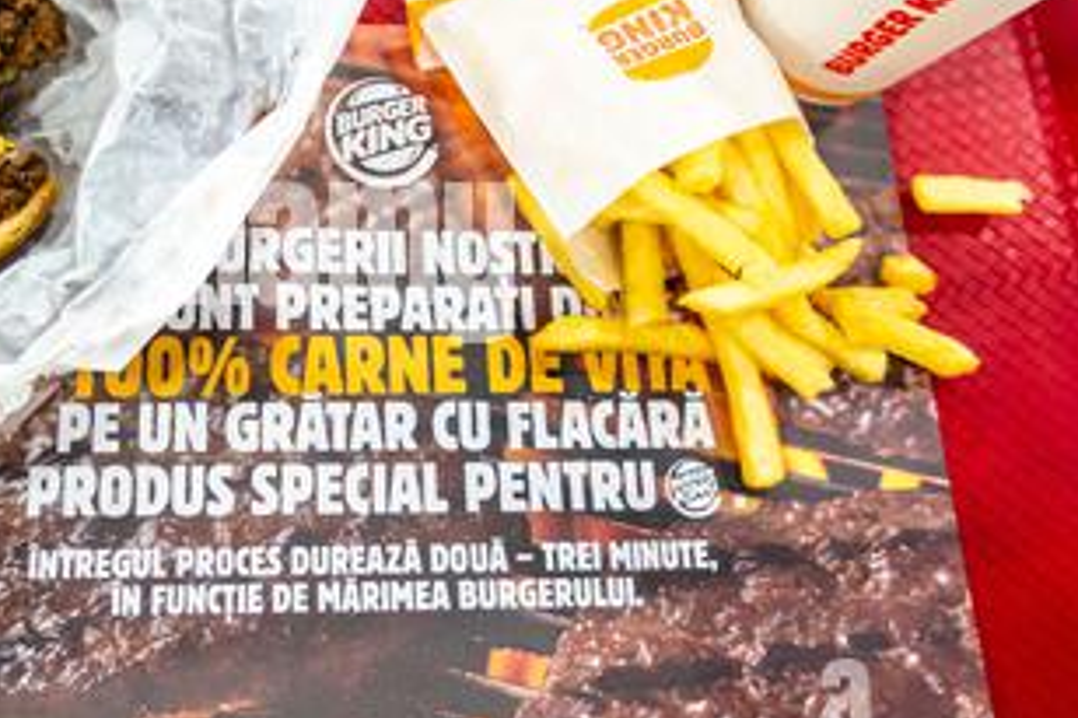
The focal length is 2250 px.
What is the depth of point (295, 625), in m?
0.632
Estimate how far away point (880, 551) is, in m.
0.643
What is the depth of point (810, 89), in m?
0.683
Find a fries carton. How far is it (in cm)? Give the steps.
Location: (607, 61)
Endpoints: (428, 54), (764, 50)
Span in pixels = sqrt((764 - 428)^2 + (54 - 50)^2) = 336 px
Actual span ≈ 9.8 cm
Distance = focal length * actual span / span in pixels = 2250 * 9.8 / 336 = 65.6 cm
